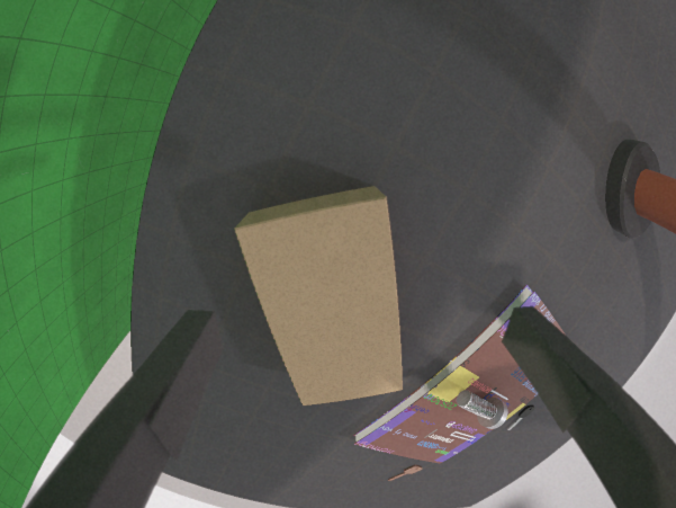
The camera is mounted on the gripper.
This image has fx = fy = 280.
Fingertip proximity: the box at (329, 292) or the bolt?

closer: the box

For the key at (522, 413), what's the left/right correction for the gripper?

It comes to 9.3in to the right.

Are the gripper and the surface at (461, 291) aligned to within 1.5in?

Nope.

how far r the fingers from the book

The gap is 7.5in.

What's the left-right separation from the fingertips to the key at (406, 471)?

3.8in to the right, approximately.

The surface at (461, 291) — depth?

It's 7.2in away.

